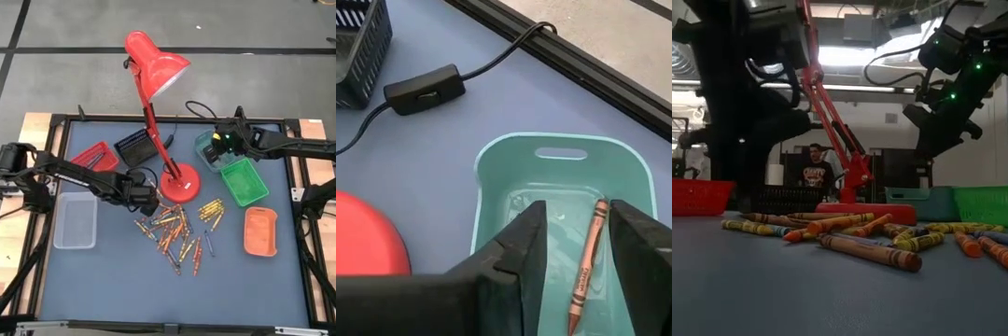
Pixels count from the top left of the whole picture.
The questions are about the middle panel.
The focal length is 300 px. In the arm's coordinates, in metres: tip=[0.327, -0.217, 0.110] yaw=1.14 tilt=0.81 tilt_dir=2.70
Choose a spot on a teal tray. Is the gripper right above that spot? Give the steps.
Teal tray: at (493, 168)
Spot straight below the gripper: (564, 266)
Gap right in the picture ≈ -0.047 m
Gap up in the picture ≈ 0.053 m
Picture right, in the arm's axes = (cos(yaw), sin(yaw)) = (cos(1.14), sin(1.14)) = (0.418, 0.909)
Picture up, in the arm's axes = (-sin(yaw), cos(yaw)) = (-0.909, 0.418)
Move = gap right * picture right + gap up * picture up = -0.047 * (0.418, 0.909) + 0.053 * (-0.909, 0.418) = (-0.068, -0.021) m
New position = tip + move = (0.327, -0.217) + (-0.068, -0.021) = (0.259, -0.238) m
Distance to move = sqrt((-0.068)^2 + (-0.021)^2) = 0.071 m
Lined up (within 0.02 m)? 0.071 >= 0.02, so no
